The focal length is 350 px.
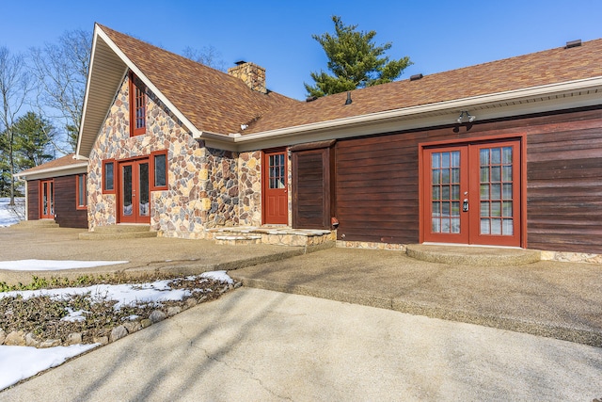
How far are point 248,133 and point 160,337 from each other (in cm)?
702

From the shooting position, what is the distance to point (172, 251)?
6.98m

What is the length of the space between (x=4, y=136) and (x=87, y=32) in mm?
12951

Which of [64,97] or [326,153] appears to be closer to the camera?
[326,153]

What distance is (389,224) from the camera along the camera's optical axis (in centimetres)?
754

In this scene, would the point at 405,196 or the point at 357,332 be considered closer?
the point at 357,332

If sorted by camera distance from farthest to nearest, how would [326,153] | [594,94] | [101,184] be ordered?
[101,184], [326,153], [594,94]

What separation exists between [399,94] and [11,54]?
32.0 metres

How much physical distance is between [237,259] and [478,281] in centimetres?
350

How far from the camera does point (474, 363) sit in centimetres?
262

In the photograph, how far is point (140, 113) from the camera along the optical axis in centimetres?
1097

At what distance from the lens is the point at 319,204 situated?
8.33 metres

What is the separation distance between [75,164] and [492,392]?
52.2 feet

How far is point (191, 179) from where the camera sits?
9289 mm

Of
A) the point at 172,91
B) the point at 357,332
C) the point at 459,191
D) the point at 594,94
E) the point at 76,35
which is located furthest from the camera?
the point at 76,35

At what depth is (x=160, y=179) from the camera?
1024 centimetres

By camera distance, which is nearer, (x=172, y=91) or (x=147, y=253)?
(x=147, y=253)

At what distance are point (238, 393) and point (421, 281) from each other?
292 centimetres

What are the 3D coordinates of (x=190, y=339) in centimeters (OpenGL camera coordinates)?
(-102, -127, -326)

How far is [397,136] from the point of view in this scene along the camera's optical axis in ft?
24.4

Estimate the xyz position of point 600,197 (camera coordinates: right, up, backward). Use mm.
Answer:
(4694, 59, -5551)

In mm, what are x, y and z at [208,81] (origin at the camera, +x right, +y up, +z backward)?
(-3173, 4092, -12133)

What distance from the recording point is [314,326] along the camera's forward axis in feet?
11.3
